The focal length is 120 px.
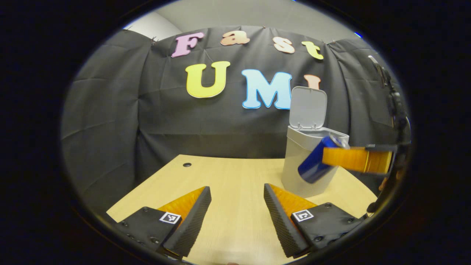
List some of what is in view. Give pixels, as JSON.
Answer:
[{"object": "black cable", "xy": [395, 103]}]

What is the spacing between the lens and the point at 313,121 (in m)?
0.463

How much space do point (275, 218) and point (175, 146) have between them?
917mm

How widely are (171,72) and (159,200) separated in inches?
38.41

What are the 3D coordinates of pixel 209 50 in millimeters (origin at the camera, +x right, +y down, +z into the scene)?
(-193, -765, 684)

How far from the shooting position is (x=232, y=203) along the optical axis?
0.393 meters

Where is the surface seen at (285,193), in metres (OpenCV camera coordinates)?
(0.057, 0.074, 0.109)

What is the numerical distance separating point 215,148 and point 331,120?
0.976 meters

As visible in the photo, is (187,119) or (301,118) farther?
(187,119)

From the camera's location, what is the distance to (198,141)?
0.831 m

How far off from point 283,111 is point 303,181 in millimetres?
563

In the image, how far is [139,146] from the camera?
2.632ft

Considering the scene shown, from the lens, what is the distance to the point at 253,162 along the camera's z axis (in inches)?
29.96

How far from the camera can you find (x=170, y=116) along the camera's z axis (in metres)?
0.786

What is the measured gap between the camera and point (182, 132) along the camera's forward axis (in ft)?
2.679

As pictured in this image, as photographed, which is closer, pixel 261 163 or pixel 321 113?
pixel 321 113

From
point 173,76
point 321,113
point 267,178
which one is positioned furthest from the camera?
point 173,76

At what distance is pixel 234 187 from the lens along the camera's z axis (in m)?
0.509
